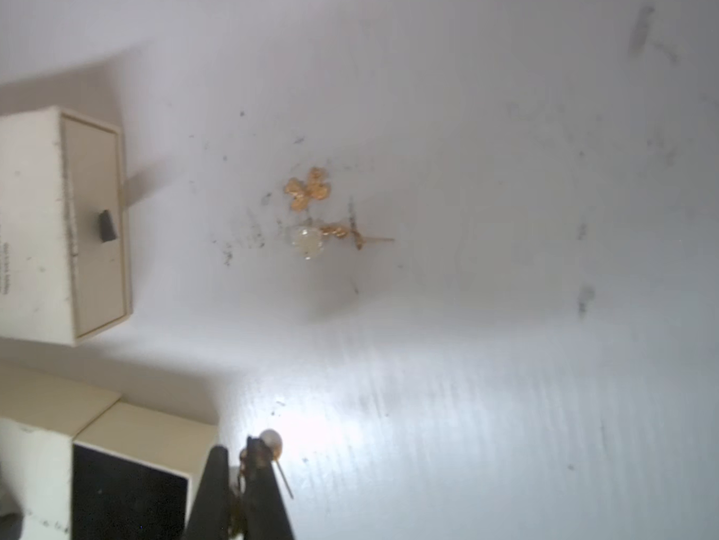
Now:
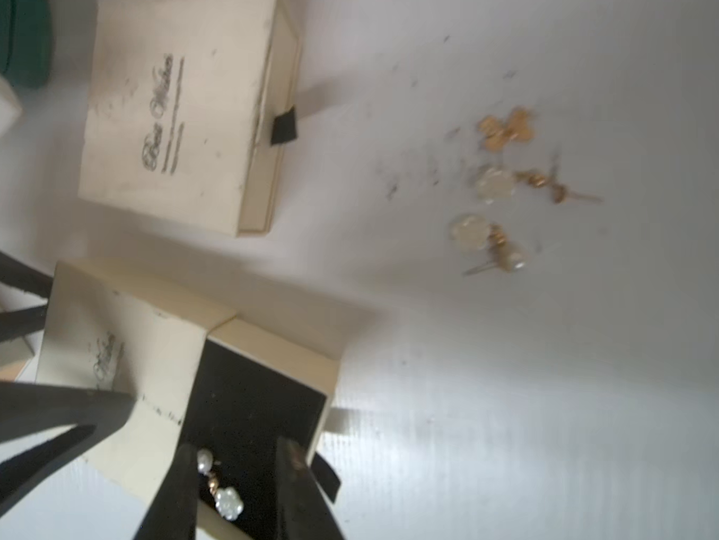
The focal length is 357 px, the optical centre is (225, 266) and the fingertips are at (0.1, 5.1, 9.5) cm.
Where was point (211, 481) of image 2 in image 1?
out of view
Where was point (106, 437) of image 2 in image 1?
out of view
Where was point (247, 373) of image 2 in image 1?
[120, 467]
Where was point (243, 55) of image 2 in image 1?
[42, 174]
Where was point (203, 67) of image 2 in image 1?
[11, 188]
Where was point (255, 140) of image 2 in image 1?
[73, 250]
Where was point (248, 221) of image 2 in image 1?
[92, 321]
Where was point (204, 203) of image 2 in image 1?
[40, 317]
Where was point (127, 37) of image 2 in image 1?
out of view
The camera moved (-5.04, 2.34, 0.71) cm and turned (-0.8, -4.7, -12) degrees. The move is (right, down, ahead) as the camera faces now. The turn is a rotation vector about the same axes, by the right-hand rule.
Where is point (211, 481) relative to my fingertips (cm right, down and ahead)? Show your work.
Same point in image 1: out of view, so can't triangulate
Estimated depth ~ 13.4 cm
Right of the camera ~ -0.5 cm
Down from the camera ~ 7.5 cm
From the fingertips = (right, down, depth) - fingertips = (-0.5, 7.5, 13.4) - (0.1, 5.1, 9.5) = (-0.6, 2.4, 3.9) cm
Between the fingers? no
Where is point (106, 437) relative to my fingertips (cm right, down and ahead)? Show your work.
Same point in image 1: out of view, so can't triangulate
Estimated depth ~ 14.0 cm
Right of the camera ~ -4.7 cm
Down from the camera ~ 6.3 cm
From the fingertips = (right, down, depth) - fingertips = (-4.7, 6.3, 14.0) - (0.1, 5.1, 9.5) = (-4.8, 1.2, 4.5) cm
Between the fingers? no
